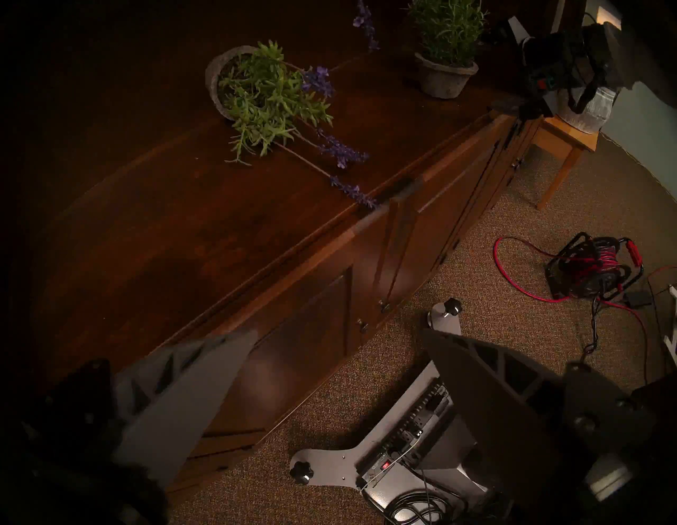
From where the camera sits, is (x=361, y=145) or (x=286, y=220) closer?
(x=286, y=220)

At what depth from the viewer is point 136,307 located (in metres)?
0.20

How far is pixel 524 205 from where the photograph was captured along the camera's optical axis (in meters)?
1.29

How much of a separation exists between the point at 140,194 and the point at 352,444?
2.858 ft

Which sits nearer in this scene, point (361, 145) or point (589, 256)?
point (361, 145)

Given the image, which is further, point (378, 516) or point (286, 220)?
point (378, 516)

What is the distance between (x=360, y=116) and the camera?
0.35 meters

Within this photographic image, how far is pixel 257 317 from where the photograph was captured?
0.22 meters

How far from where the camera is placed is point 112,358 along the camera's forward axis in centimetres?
17.8

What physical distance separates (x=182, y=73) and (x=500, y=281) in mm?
1238

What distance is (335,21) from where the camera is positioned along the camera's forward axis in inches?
15.02

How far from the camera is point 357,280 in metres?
0.35

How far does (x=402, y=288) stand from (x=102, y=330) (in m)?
0.59

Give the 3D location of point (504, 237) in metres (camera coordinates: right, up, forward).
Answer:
(0.808, 0.127, 1.176)

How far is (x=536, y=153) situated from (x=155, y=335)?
215.0 cm

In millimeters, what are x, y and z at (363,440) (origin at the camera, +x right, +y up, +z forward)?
(76, -514, 700)

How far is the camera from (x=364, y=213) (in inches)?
10.39

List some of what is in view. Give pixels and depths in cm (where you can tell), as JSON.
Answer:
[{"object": "red cable reel", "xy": [593, 263]}, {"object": "wooden stool", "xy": [564, 139], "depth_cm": 97.4}]
